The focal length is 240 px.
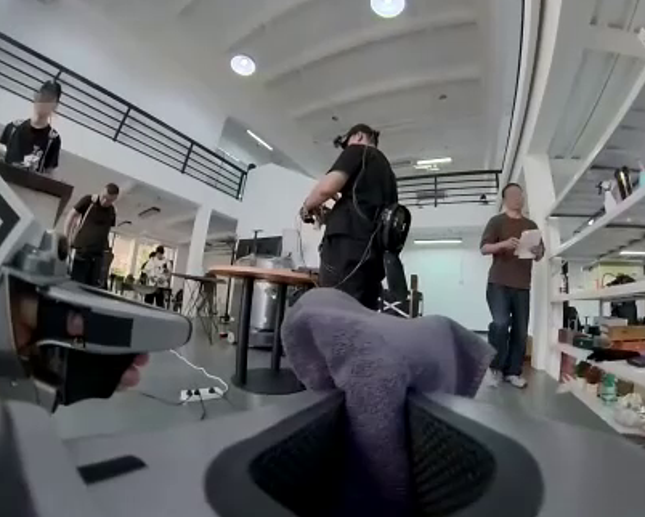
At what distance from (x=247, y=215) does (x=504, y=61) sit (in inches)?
231.57

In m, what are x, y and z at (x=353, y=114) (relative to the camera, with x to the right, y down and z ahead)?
(0.717, -3.873, 6.011)

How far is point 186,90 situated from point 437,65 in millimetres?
5474

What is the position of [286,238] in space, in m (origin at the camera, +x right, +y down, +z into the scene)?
(-0.620, -0.343, 4.200)

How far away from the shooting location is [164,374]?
57.71 inches

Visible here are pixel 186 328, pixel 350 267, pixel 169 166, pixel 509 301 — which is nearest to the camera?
pixel 186 328

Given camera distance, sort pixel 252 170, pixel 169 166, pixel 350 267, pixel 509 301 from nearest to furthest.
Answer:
1. pixel 350 267
2. pixel 509 301
3. pixel 169 166
4. pixel 252 170

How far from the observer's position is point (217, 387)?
132.4 centimetres

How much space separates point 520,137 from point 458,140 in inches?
178.49

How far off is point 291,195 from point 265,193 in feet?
2.426

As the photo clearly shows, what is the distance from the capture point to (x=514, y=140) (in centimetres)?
221.1

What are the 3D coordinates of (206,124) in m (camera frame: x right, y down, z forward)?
(-2.820, -3.118, 5.276)

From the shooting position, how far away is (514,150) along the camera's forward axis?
7.685 ft

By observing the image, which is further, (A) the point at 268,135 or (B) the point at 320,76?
(A) the point at 268,135

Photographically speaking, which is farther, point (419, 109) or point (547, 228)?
point (419, 109)

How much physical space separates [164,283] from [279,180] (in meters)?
3.316

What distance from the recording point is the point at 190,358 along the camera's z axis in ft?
6.300

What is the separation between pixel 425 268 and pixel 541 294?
12.416 feet

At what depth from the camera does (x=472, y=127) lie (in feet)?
17.368

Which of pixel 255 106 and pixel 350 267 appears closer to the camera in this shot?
pixel 350 267

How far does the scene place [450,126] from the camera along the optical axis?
5515 mm

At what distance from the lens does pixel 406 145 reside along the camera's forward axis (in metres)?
6.738

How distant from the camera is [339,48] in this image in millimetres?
4198
